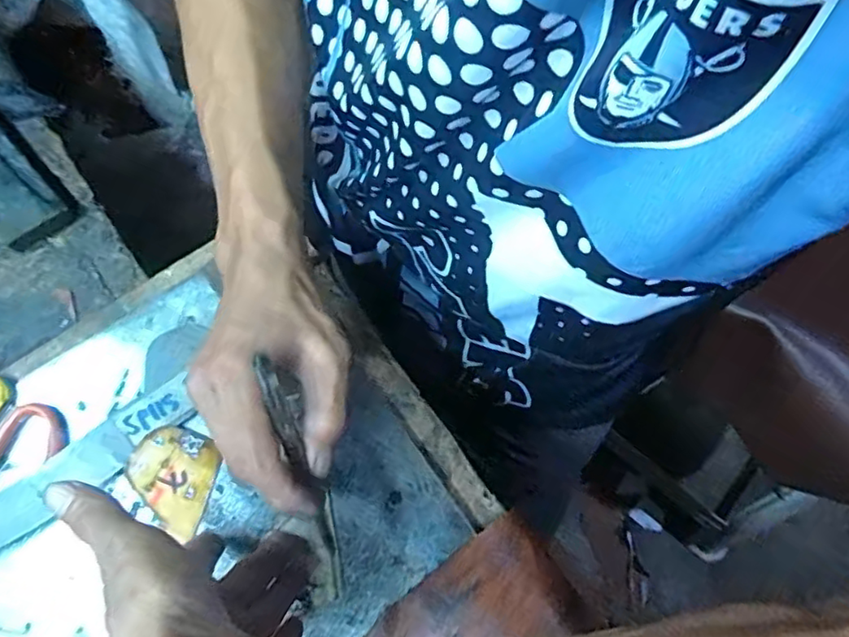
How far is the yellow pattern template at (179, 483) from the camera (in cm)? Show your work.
Edge pixels: (204, 435), (167, 533)
True size ~ 6.5 cm
Size in pixels = sqrt((204 - 167)**2 + (533 - 435)**2) = 105 px
Focal length ~ 610 px
Distance = focal length * true size / size in pixels = 610 * 6.5 / 105 = 37.8 cm
